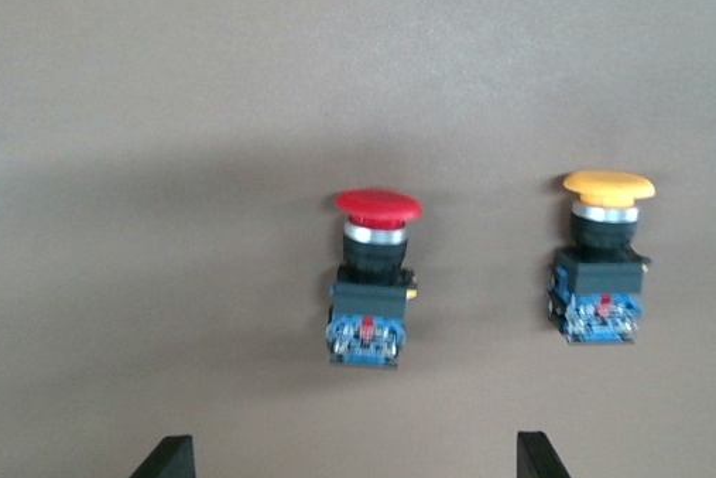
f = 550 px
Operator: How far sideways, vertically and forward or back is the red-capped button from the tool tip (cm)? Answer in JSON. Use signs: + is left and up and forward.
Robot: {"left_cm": -0.5, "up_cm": 6.6, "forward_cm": 7.5}
